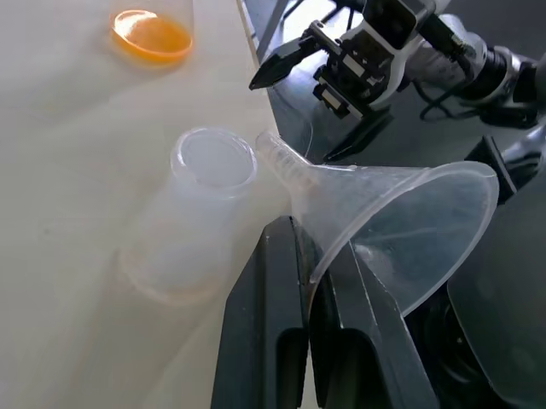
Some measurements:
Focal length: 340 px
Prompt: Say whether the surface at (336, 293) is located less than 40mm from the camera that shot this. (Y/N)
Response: N.

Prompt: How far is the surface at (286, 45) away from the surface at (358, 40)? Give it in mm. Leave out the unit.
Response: 59

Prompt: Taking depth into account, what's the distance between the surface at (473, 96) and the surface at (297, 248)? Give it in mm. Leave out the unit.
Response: 399

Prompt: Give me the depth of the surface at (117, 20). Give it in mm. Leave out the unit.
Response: 375

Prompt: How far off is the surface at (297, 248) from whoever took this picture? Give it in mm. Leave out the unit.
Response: 74

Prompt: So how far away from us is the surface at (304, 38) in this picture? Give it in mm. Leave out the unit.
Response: 286

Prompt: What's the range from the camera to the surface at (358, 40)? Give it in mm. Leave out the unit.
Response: 271

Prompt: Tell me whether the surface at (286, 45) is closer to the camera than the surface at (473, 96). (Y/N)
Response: Y.

